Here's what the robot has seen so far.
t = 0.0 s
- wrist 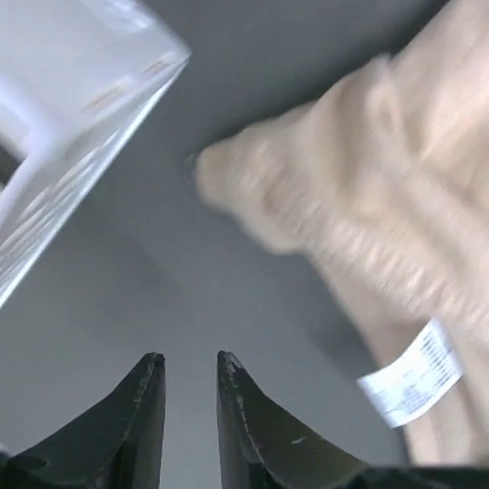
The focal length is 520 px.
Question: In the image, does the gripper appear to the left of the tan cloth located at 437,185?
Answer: yes

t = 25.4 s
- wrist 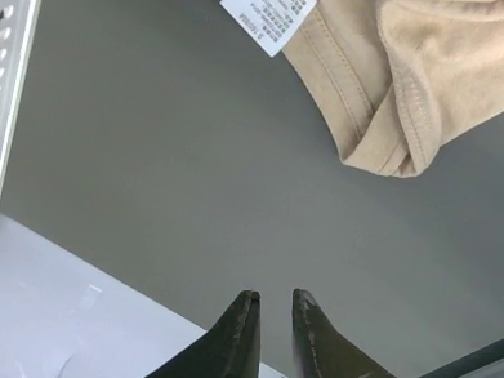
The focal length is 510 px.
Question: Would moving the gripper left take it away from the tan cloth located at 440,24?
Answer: yes

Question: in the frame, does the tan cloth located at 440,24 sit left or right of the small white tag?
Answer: right

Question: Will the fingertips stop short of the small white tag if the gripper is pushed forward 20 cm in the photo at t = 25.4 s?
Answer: no

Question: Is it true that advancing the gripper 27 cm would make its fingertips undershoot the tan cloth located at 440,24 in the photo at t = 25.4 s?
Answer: no

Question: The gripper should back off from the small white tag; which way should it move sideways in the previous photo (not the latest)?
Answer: left

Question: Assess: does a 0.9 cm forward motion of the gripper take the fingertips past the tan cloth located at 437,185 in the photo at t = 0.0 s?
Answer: no

